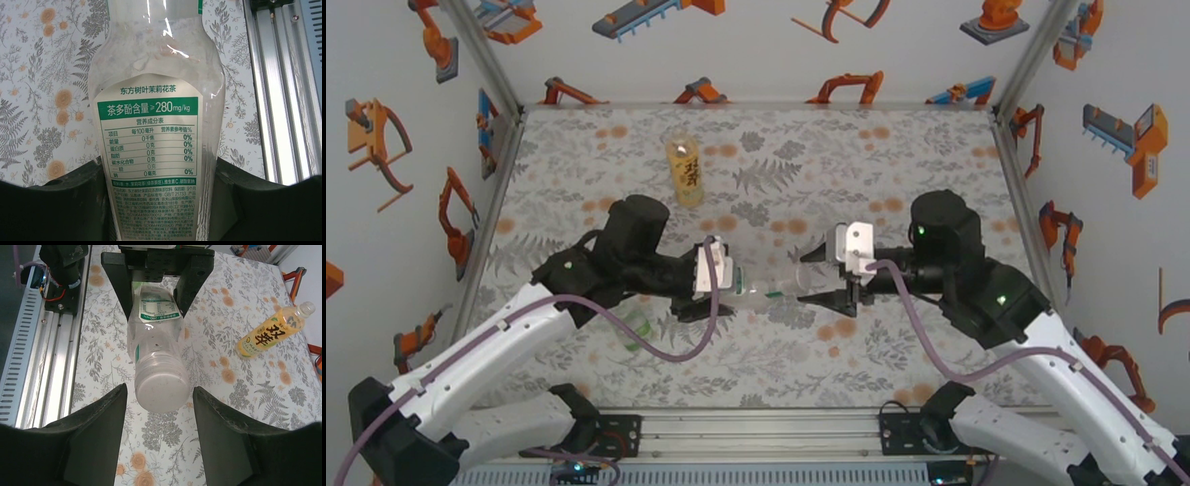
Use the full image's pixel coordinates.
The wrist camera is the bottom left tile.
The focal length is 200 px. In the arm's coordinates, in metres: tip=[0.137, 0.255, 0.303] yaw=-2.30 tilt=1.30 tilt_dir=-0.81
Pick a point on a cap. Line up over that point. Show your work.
Cap: pixel (161, 391)
Going straight down, the gripper lands at: (159, 389)
Error right in the picture ≈ -0.002 m
Error up in the picture ≈ -0.004 m
Picture right, in the arm's axes = (cos(yaw), sin(yaw)) = (cos(-2.30), sin(-2.30)) = (-0.666, -0.746)
Picture up, in the arm's axes = (-sin(yaw), cos(yaw)) = (0.746, -0.666)
Move = error right * picture right + error up * picture up = -0.002 * (-0.666, -0.746) + (-0.004) * (0.746, -0.666) = (-0.002, 0.004) m
Target = tip + move = (0.137, 0.255) + (-0.002, 0.004) = (0.135, 0.259) m
Length of the move = sqrt((-0.002)^2 + 0.004^2) = 0.004 m
Lined up before the move (within 0.02 m)? 0.004 < 0.02, so yes
